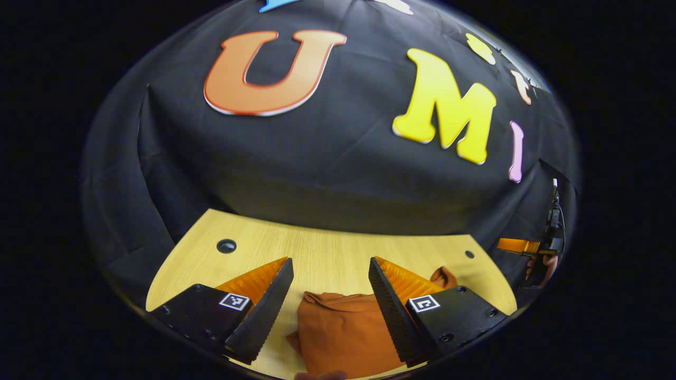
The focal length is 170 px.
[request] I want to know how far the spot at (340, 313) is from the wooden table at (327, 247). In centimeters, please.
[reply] 20.9 centimeters.
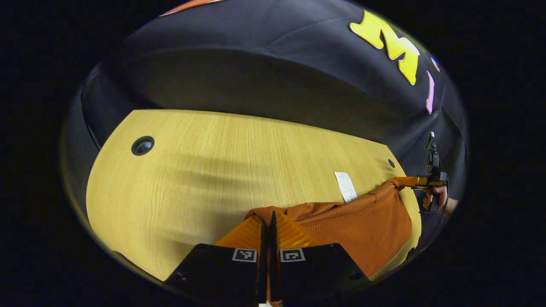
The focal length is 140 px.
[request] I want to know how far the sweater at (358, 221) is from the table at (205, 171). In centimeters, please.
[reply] 29.5 centimeters.
